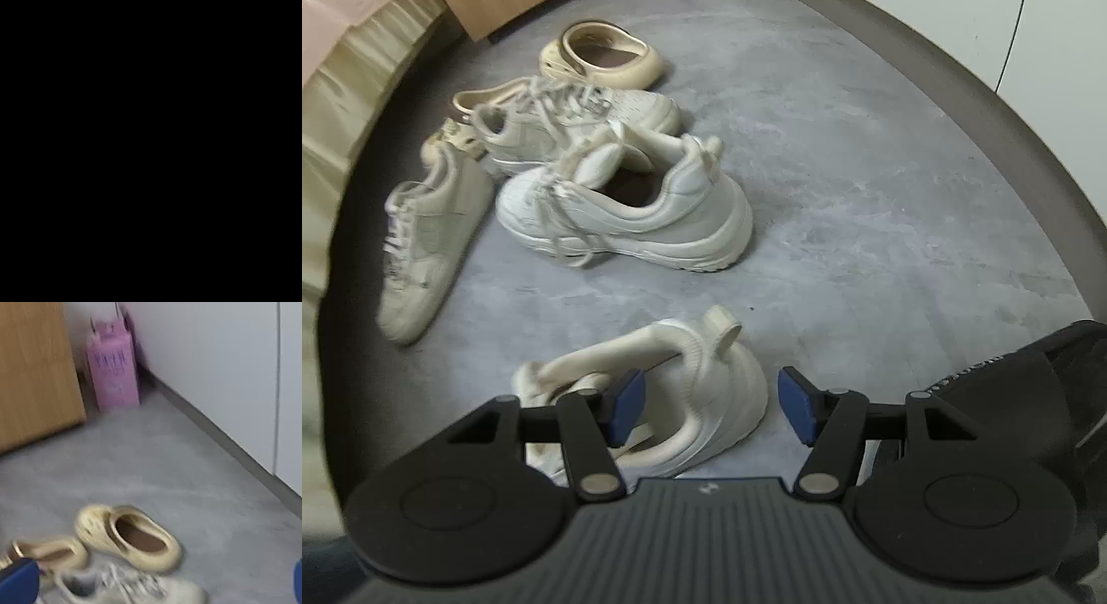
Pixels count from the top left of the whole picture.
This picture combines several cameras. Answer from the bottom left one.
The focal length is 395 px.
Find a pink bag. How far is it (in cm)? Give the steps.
Position in the image: (115, 372)
Edges: (87, 365), (135, 358)
Size in the image = sqrt((135 - 87)**2 + (365 - 358)**2) = 49 px
True size ~ 17.4 cm
Distance = focal length * true size / size in the image = 395 * 17.4 / 49 = 140.3 cm
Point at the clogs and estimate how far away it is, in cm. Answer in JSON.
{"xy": [131, 537], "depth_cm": 85.8}
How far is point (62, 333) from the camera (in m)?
1.135
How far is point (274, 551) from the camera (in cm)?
83.8
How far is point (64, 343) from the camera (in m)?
1.156
